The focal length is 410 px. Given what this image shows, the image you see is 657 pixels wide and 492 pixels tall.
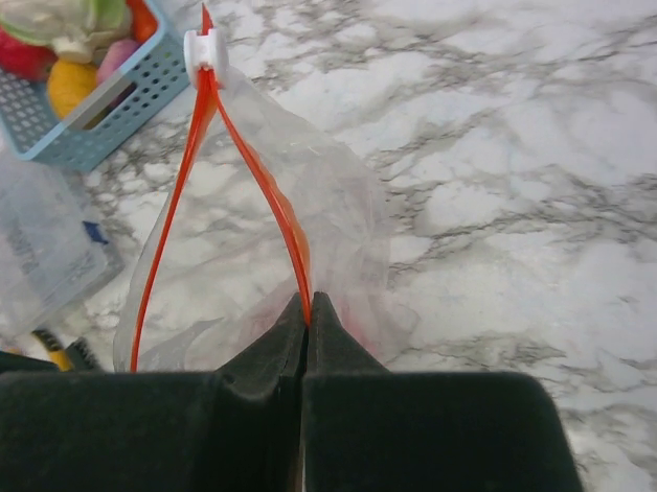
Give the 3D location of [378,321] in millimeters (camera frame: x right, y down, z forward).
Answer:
(46, 70, 384)

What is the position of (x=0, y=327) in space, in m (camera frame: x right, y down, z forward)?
(-0.391, 0.097, 0.484)

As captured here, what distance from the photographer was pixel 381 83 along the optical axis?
413 mm

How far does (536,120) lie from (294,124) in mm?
230

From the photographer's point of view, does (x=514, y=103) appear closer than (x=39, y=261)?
Yes

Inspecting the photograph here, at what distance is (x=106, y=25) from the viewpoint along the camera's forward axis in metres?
0.414

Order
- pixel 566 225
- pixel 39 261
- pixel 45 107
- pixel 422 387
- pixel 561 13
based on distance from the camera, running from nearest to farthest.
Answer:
pixel 422 387
pixel 566 225
pixel 561 13
pixel 39 261
pixel 45 107

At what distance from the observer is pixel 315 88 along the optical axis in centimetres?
43.2

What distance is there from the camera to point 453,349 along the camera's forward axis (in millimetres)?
364

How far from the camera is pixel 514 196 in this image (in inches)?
14.43

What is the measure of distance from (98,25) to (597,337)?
548 millimetres

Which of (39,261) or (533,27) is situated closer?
(533,27)

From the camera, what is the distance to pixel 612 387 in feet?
1.078

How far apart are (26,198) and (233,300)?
278mm

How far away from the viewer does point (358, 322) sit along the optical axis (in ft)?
1.262

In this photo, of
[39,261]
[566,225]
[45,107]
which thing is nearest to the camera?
[566,225]

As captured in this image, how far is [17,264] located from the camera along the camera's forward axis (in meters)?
0.473

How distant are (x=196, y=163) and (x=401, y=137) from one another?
0.226 m

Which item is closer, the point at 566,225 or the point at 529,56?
the point at 566,225

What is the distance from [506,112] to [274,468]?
1.288 feet

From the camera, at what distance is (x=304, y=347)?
0.098 m

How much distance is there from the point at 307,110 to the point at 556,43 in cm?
24.2

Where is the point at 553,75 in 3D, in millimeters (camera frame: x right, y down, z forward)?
(205, -155, 370)
